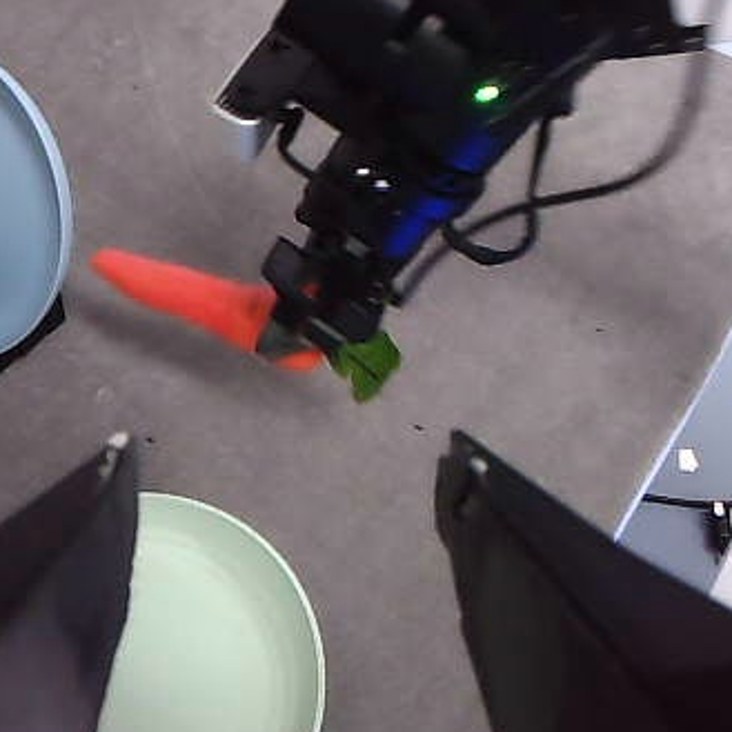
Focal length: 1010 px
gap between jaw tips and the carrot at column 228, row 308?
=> 0.429 m
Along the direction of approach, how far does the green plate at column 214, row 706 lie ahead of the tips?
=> 0.280 m
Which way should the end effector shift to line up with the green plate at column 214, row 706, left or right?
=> Left
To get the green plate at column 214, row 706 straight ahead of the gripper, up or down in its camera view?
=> Down
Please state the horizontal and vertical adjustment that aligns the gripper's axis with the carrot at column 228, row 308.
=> Left 0.036 m / down 0.147 m
